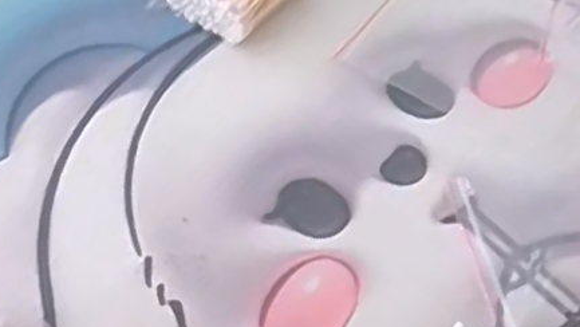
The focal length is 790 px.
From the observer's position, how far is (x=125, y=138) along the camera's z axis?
0.413 metres

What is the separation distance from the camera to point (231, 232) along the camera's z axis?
1.263ft

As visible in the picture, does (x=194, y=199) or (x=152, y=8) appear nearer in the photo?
(x=194, y=199)

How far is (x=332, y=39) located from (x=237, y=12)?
0.059m

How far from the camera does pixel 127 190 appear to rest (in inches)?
15.54

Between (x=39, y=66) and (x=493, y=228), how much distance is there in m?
0.260

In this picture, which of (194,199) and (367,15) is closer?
(194,199)

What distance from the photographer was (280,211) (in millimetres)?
390

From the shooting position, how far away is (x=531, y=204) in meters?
0.387

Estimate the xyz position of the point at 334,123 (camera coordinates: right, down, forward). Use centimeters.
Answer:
(2.3, -2.1, 41.6)

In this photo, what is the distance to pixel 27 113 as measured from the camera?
423mm

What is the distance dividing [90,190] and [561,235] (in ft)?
0.753

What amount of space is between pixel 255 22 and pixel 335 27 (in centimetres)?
5.0

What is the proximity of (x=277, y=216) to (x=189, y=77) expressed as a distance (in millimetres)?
100

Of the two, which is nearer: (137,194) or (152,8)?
(137,194)

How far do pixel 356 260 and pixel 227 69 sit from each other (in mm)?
134

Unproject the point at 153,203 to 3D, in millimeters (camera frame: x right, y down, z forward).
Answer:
(-69, 20, 392)

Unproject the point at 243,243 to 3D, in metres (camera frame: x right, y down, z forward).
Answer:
(-0.023, 0.038, 0.382)

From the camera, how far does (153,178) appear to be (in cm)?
39.9

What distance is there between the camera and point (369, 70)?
17.15 inches

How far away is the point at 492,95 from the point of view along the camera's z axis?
1.401 feet
